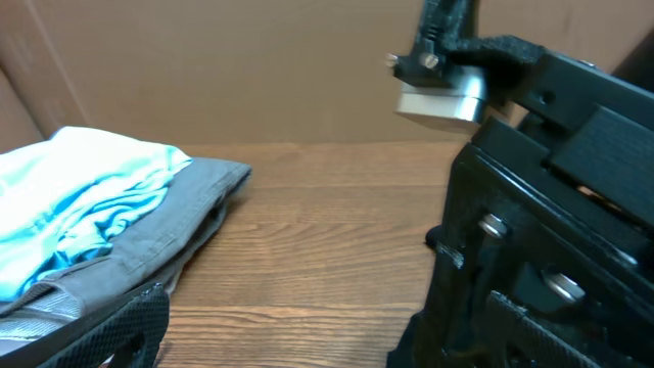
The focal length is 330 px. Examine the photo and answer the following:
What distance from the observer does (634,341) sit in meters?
0.069

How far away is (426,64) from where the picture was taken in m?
0.128

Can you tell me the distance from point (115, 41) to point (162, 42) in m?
0.077

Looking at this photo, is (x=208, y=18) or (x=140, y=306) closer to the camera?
(x=140, y=306)

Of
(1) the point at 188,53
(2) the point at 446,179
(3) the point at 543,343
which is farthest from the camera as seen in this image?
(1) the point at 188,53

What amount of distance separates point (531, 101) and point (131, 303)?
109mm

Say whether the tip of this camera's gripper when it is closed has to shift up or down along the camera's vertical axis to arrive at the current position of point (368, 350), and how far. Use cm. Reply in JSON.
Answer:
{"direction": "down", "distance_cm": 9.7}

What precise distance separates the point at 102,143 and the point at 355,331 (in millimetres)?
340

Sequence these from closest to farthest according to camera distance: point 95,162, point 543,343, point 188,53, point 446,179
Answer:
point 543,343, point 95,162, point 446,179, point 188,53

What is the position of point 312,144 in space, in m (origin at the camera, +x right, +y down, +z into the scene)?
(-0.030, -0.075, 0.612)

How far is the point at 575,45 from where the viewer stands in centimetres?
52.5

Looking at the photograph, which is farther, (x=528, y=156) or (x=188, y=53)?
(x=188, y=53)

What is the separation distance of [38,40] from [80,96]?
0.316 feet

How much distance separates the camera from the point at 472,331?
10.6 centimetres

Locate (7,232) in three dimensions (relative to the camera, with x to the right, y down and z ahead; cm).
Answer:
(-25.3, 3.7, 25.9)

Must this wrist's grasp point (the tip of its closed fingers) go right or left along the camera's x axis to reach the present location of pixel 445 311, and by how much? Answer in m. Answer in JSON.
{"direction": "right", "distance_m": 0.040}

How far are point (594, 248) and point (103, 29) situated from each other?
2.171 ft

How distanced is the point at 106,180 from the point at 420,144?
1.578 ft

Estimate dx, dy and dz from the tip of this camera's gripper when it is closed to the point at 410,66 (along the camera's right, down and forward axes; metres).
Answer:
(0.034, -0.082, 0.040)

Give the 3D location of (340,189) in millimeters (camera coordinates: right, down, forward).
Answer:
(17, 6, 474)

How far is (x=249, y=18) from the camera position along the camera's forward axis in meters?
0.507

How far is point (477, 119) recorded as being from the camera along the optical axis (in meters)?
0.123

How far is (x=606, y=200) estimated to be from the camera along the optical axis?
0.239ft

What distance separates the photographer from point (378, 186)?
18.80 inches

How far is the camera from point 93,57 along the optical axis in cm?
54.3

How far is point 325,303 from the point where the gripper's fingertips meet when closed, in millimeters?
220

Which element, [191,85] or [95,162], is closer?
[95,162]
